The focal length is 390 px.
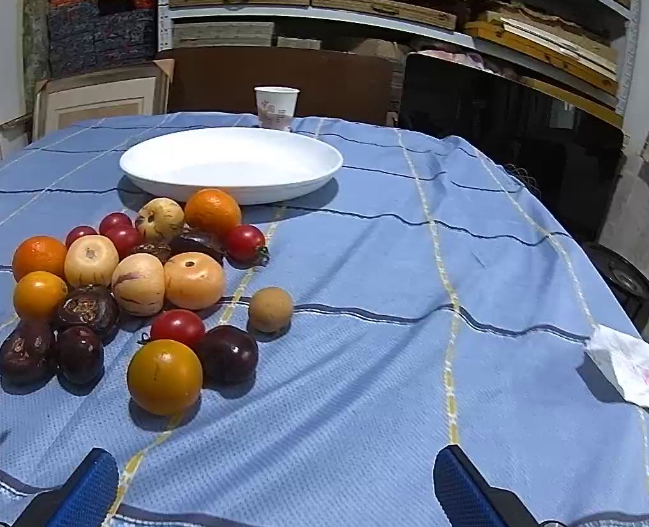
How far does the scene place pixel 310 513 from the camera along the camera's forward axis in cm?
14.0

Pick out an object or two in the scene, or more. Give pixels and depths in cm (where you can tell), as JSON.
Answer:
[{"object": "plate", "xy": [231, 163], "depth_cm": 49.4}, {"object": "yellow-orange fruit", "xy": [164, 376], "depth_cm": 16.4}, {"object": "crumpled white wrapper", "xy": [637, 370]}]

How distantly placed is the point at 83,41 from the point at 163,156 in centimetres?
148.1

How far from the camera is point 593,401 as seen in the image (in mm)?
217

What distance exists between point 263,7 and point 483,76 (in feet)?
2.713

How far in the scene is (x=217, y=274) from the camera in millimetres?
247

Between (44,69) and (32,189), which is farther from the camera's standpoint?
(44,69)

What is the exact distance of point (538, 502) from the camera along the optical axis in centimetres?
15.2

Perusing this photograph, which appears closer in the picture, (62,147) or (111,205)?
(111,205)

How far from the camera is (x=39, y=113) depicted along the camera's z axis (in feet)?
4.270

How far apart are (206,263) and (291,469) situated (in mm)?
143

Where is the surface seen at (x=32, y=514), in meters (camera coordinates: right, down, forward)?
(-0.065, 0.053, 0.055)

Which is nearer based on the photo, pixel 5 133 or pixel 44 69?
pixel 5 133

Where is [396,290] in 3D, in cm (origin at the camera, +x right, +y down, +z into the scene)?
(5.5, 1.9, 29.5)

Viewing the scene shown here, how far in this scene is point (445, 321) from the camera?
255 mm

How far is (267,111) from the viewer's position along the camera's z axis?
2.076ft

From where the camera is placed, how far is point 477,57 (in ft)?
4.426

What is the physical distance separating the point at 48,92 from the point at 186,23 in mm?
660
